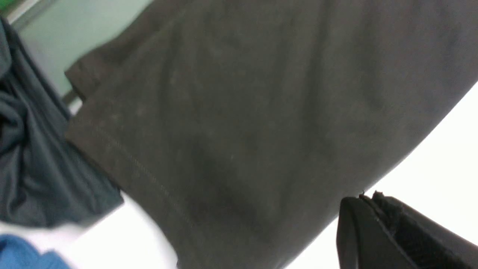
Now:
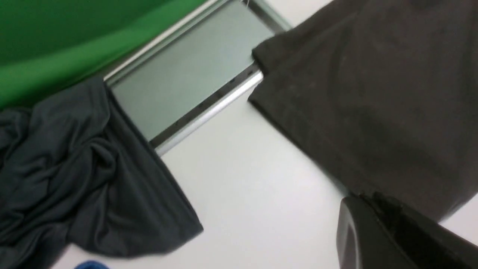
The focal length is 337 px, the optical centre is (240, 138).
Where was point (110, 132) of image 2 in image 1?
[15, 82]
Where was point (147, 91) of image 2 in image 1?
[61, 32]
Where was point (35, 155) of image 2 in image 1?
out of view
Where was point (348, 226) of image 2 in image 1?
on the gripper
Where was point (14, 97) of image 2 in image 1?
out of view
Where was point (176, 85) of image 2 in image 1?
[95, 23]
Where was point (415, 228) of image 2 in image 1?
on the gripper
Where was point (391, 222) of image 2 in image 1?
on the gripper
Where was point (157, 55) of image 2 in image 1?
out of view
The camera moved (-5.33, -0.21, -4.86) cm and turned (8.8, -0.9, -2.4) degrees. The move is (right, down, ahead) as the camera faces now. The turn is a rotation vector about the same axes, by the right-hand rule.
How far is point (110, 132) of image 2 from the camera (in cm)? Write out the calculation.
In image 1: (15, 82)
Lens distortion: small
With the camera's turn undone = (15, 82) rotated by (-8.8, 0.9, 2.4) degrees = (27, 126)
Parallax in x = 27 − 110 = -83 px
Pixels from centre = 27 − 240 = -213 px
Depth = (focal length × move right − pixels from centre × move ahead) / parallax = (337 × (-5.33) − (-213) × (-4.86)) / (-83) = (-1796.21 − 1035.18) / (-83) = -2831.39 / (-83) = 34.1 cm
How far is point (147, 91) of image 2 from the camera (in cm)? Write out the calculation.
In image 1: (61, 32)
Lens distortion: small
With the camera's turn undone = (61, 32) rotated by (-8.8, 0.9, 2.4) degrees = (77, 80)
Parallax in x = 77 − 147 = -70 px
Pixels from centre = 77 − 240 = -163 px
Depth = (focal length × move right − pixels from centre × move ahead) / parallax = (337 × (-5.33) − (-163) × (-4.86)) / (-70) = (-1796.21 − 792.18) / (-70) = -2588.39 / (-70) = 37.0 cm
